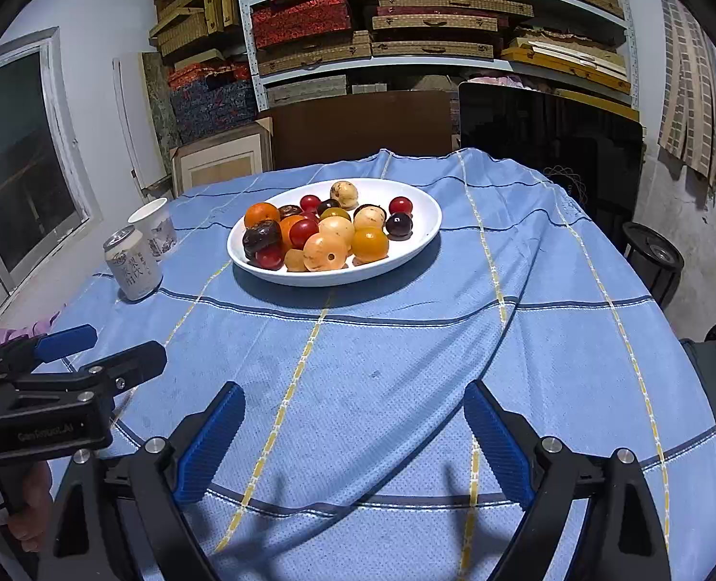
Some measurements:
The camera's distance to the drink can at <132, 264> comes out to 29.4 centimeters.
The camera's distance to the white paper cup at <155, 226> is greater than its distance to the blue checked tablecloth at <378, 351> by 13.9 centimeters.
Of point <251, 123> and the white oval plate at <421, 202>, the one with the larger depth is point <251, 123>.
